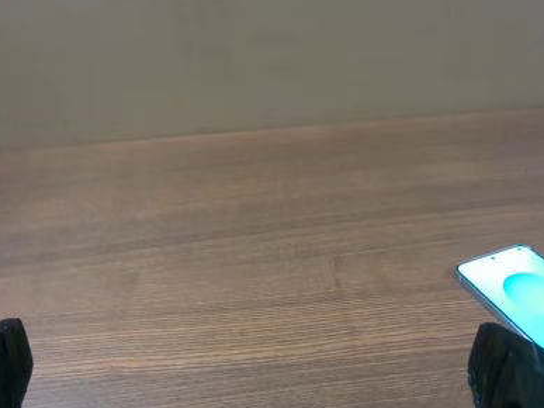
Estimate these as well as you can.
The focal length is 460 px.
Query: If the end effector travels 0.08m straight along where it's pointed, does it stop short of the phone?
Result: yes
Query: Sideways distance, fingertips to the phone?
Result: 0.192m right
